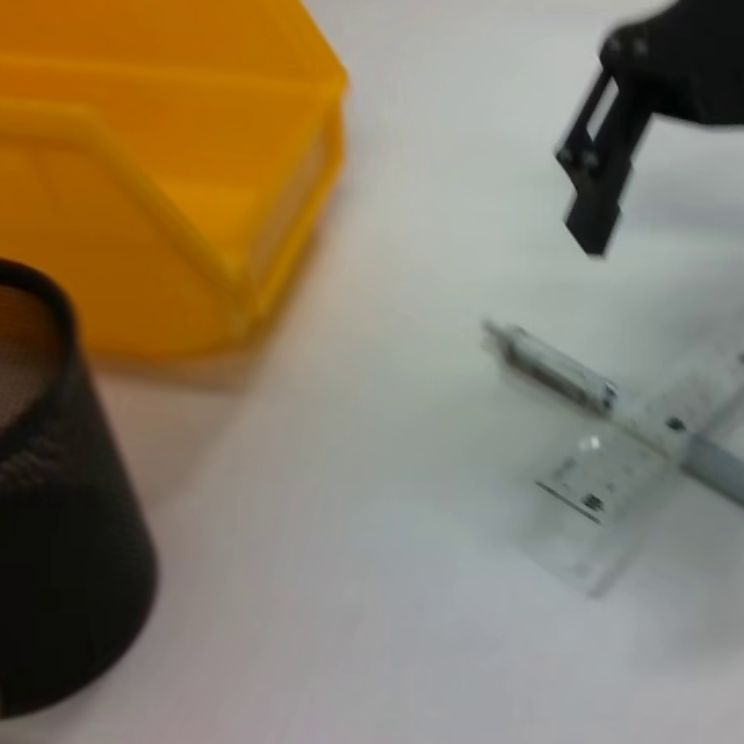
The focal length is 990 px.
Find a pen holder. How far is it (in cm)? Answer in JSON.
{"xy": [40, 546], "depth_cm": 25.3}
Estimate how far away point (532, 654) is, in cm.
29.5
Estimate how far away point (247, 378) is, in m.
0.381
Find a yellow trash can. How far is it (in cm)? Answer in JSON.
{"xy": [134, 113], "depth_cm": 44.6}
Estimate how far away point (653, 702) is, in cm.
28.3
